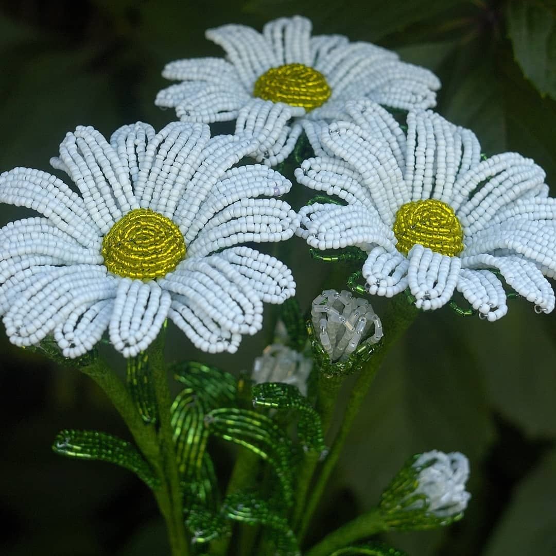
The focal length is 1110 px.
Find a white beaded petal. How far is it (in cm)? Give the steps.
Position in the image: (237, 192)
Edges: (184, 235), (276, 172)
Size in pixels = √((276 - 184)² + (235 - 172)²) = 112 px
Real size ≈ 2.7 cm
Distance from the camera = focal length · real size / size in pixels = 1110 · 2.7 / 112 = 26.8 cm
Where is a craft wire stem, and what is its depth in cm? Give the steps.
Position in the image: (357, 395)
Edges: (297, 537), (405, 298)
Size in pixels = √((405 - 297)² + (537 - 298)²) = 262 px
Real size ≈ 6.8 cm
Distance from the camera = focal length · real size / size in pixels = 1110 · 6.8 / 262 = 28.8 cm
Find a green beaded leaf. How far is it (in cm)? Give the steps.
Position in the image: (104, 452)
Edges: (56, 435), (159, 481)
Size in pixels = √((159 - 56)² + (481 - 435)²) = 113 px
Real size ≈ 2.9 cm
Distance from the camera = focal length · real size / size in pixels = 1110 · 2.9 / 113 = 28.5 cm
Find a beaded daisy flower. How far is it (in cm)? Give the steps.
Position in the image: (291, 82)
Edges: (159, 91), (437, 80)
Size in pixels = √((437 - 159)² + (91 - 80)²) = 278 px
Real size ≈ 7.7 cm
Distance from the camera = focal length · real size / size in pixels = 1110 · 7.7 / 278 = 30.7 cm
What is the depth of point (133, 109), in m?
0.401
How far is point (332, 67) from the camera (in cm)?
31.5
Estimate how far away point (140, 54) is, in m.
0.403
